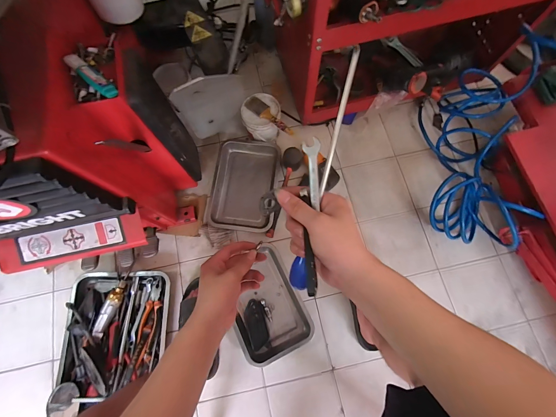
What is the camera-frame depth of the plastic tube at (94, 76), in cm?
44.7
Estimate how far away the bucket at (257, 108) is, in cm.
91.5
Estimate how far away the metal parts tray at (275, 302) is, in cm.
78.6
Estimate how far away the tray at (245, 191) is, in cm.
89.8
